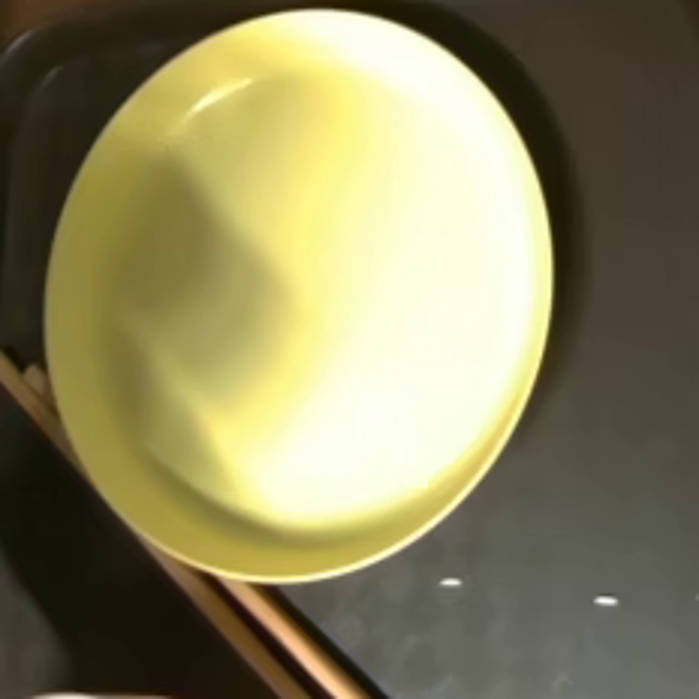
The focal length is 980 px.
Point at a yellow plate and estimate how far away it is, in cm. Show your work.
Position in the image: (302, 263)
Edges: (298, 13), (298, 579)
Span in the image = 579 - 13 = 566 px
Real span ~ 18.6 cm
Distance = focal length * real span / span in the image = 980 * 18.6 / 566 = 32.2 cm
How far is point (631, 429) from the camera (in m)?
0.286
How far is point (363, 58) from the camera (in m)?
0.331
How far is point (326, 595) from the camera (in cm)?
31.3
